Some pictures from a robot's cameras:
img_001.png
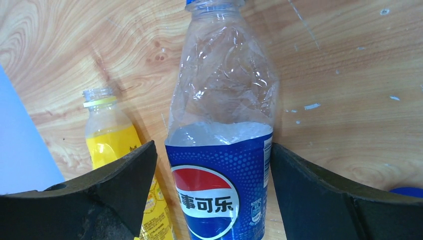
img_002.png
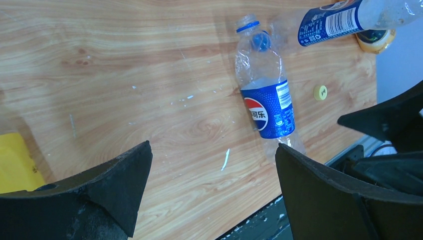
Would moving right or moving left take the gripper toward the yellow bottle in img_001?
left
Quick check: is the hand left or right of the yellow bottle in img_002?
right
